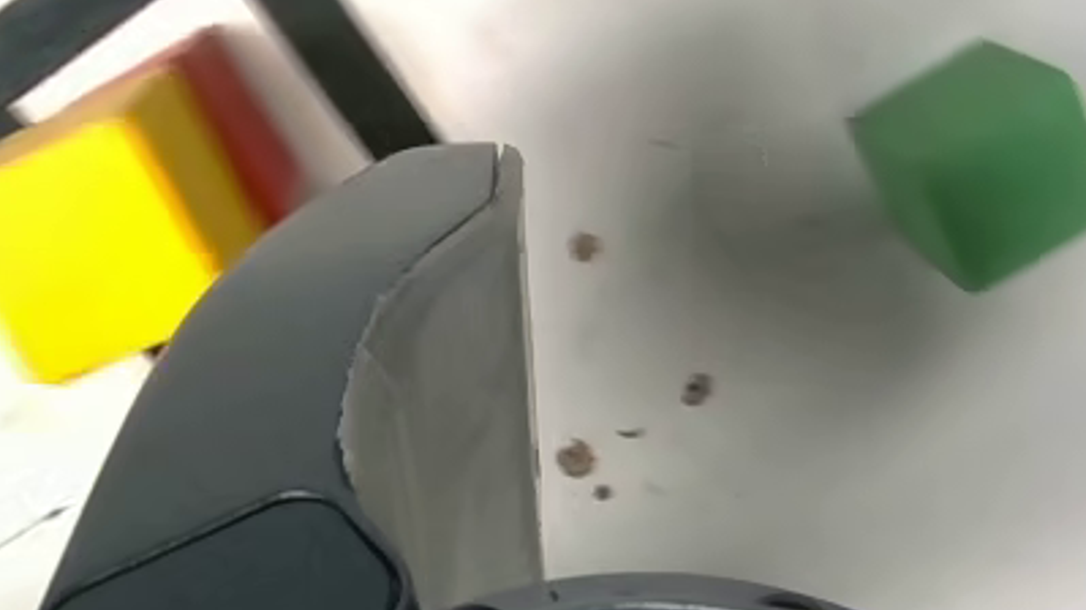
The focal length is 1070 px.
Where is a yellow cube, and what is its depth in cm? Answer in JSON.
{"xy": [96, 224], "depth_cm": 18.1}
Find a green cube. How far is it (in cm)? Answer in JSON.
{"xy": [981, 151], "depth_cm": 23.7}
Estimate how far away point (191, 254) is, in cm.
18.4
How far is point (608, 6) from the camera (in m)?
0.26
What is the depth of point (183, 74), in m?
0.22
